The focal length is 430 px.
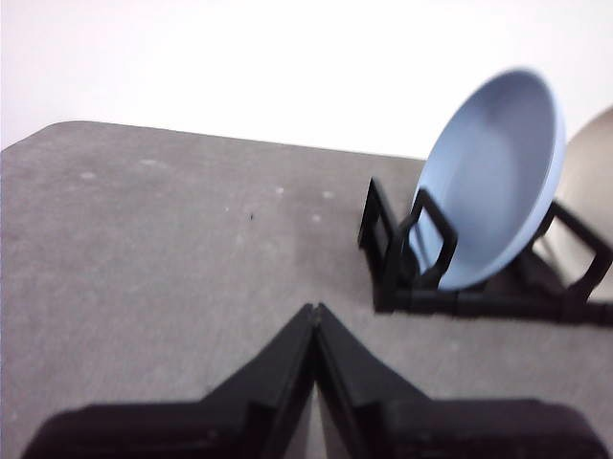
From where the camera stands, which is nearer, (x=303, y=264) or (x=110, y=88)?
(x=303, y=264)

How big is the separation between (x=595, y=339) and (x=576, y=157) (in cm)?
19.9

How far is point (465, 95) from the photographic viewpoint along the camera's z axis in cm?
73.9

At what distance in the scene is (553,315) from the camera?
40.2 centimetres

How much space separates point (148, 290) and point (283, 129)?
45.9cm

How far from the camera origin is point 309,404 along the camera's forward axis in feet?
0.361

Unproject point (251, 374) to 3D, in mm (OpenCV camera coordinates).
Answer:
(-13, 29, 88)

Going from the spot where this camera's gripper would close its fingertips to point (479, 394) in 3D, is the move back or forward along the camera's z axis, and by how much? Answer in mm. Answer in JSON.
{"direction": "forward", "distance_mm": 197}

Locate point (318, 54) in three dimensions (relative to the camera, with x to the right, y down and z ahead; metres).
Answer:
(0.008, -0.284, 0.701)

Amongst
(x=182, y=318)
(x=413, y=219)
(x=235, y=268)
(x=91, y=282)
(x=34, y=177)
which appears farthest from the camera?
(x=34, y=177)

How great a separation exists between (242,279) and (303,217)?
5.91 inches

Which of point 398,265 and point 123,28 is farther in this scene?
point 123,28

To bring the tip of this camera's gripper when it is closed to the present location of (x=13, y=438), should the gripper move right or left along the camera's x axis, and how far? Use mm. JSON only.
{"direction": "left", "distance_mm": 171}

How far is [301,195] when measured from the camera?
1.921ft

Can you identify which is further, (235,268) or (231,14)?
(231,14)

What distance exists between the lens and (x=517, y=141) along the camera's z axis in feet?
1.250

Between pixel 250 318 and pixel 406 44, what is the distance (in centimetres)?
53.9

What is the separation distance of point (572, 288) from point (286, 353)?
39.3cm

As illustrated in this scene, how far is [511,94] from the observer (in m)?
0.390

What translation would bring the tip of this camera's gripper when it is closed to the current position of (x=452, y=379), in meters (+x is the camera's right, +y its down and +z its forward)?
(0.103, 0.083, 0.206)

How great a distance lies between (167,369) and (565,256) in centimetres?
41.8

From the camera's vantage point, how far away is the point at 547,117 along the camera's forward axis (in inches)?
13.14

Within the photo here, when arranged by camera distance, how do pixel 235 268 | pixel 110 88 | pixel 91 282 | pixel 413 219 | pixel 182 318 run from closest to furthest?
pixel 182 318 → pixel 91 282 → pixel 235 268 → pixel 413 219 → pixel 110 88

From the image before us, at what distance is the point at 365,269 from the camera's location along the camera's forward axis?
0.445 metres

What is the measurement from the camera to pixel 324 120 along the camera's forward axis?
754 millimetres

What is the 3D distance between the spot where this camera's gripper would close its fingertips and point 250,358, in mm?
214

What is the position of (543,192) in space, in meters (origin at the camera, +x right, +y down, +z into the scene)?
(0.156, -0.026, 0.298)
